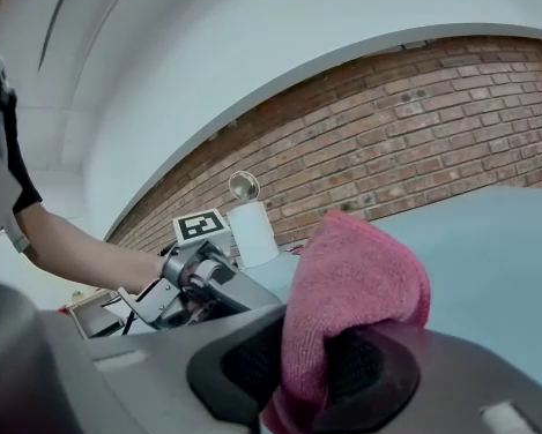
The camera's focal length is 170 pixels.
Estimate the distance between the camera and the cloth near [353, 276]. I'd say 0.078 m.
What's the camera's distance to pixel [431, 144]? About 0.457 m.
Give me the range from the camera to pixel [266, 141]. I'd estimate 0.794 m.
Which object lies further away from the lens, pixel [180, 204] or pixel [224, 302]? Pixel [180, 204] is more distant.
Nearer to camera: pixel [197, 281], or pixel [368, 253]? The closer one is pixel [368, 253].
